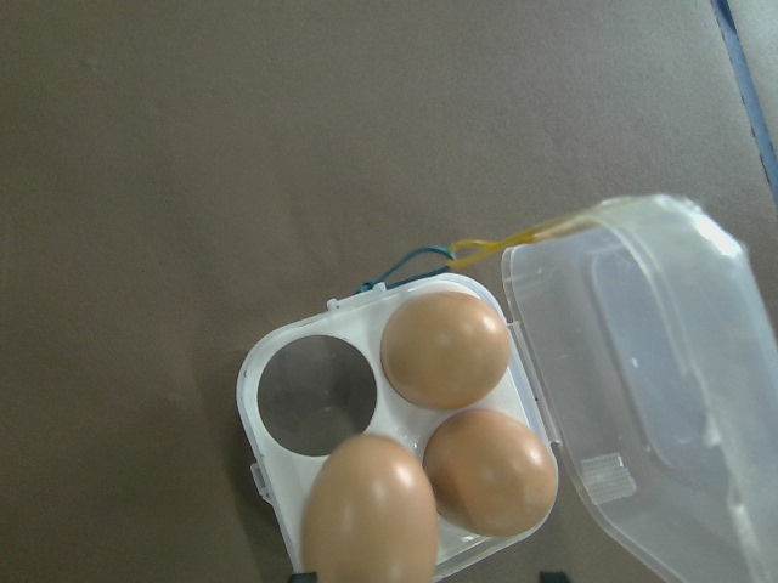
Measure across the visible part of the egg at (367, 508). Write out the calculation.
Actual size ≈ 3.8 cm
Edges: (305, 508), (434, 508)
Apparent size = 434 - 305 = 129 px
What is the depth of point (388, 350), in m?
0.201
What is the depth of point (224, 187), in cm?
22.8
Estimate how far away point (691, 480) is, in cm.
17.9
